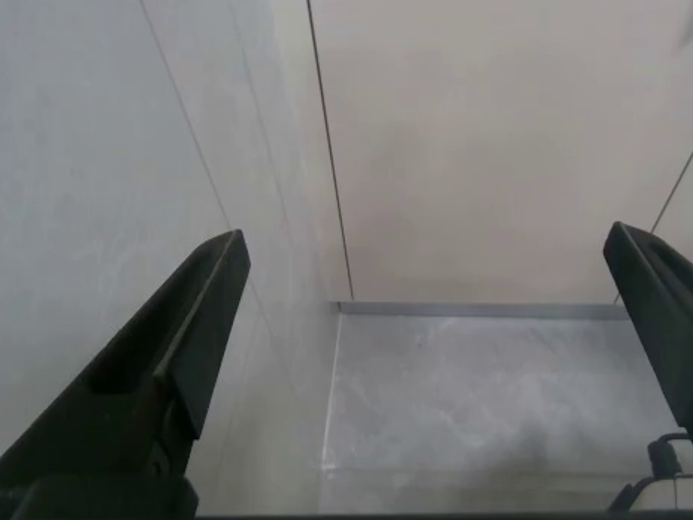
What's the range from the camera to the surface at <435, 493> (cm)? 64.9
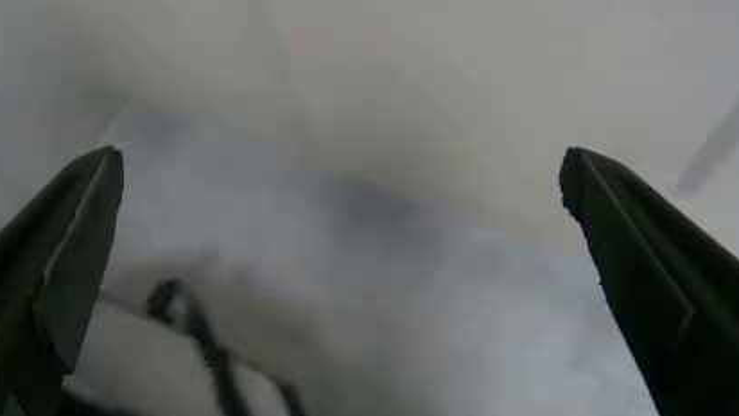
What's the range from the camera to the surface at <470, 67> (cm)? 51.4
